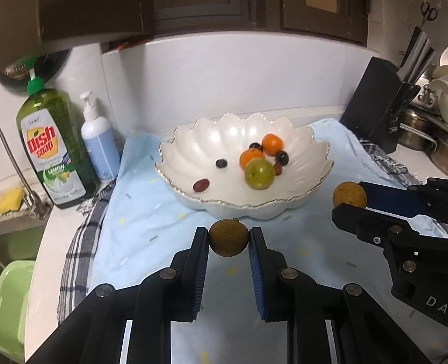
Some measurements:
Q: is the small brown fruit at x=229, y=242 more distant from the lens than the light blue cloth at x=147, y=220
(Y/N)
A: N
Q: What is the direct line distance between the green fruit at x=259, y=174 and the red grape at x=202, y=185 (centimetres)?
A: Around 9.3 centimetres, point to point.
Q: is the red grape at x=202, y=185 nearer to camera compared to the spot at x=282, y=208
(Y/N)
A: N
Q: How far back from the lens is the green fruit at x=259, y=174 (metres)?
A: 0.325 metres.
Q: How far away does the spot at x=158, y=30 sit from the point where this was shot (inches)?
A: 16.4 inches from the camera.
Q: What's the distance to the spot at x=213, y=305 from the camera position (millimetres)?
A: About 208 millimetres.
